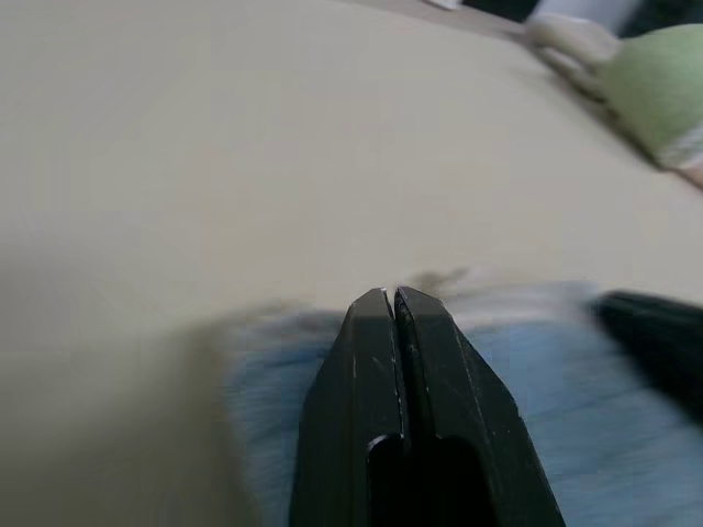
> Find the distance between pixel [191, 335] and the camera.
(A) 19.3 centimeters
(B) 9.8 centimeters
B
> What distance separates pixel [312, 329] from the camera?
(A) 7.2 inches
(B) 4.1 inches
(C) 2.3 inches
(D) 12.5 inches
B
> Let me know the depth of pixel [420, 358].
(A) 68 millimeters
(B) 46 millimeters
A
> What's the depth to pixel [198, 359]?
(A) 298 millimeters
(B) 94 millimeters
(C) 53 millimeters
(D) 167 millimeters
B
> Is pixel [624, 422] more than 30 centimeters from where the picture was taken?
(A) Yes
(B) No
B
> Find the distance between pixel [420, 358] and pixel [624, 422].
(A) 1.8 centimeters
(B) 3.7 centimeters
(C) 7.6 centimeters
C
